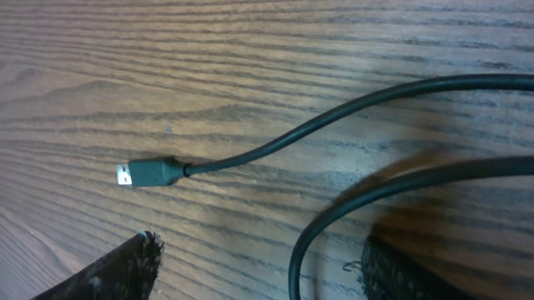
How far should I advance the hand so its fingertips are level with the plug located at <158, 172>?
To be level with the plug located at <158, 172>, the gripper must still advance 47 mm.
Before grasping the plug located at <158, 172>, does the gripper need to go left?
yes
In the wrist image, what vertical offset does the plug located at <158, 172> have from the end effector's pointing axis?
The up/down offset of the plug located at <158, 172> from the tool axis, in the gripper's own frame, is 4 mm up.
